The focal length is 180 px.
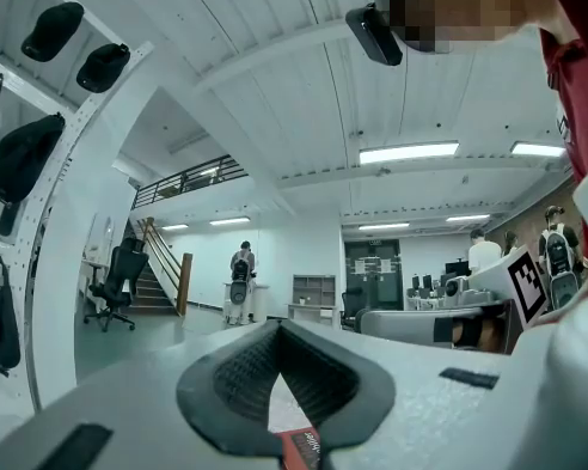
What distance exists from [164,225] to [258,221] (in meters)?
3.211

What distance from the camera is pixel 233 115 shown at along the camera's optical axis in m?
1.834

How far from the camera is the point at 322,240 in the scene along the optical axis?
414.2 centimetres

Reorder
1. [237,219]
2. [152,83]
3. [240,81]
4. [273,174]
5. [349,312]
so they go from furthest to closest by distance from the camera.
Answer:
[237,219] > [349,312] > [273,174] > [240,81] > [152,83]

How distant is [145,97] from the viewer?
813 millimetres

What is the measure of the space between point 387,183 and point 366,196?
1.943 ft

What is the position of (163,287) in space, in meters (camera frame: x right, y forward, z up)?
(-2.828, 3.265, -1.170)

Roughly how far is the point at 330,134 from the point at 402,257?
4981mm

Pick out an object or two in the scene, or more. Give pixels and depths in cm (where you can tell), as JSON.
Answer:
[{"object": "office chair", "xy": [117, 281], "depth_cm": 152.4}, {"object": "red box", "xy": [301, 459]}]

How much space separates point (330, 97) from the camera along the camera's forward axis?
65.07 inches

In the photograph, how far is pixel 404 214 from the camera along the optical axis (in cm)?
440.8

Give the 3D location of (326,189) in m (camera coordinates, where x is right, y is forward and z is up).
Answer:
(0.669, 3.582, 0.914)

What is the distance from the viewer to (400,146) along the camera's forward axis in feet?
5.872

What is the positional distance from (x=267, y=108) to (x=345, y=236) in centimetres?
481.8

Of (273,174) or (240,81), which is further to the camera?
(273,174)

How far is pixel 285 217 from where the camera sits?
4.464m

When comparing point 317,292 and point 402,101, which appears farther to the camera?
point 317,292

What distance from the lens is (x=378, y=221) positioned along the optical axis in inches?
179.05
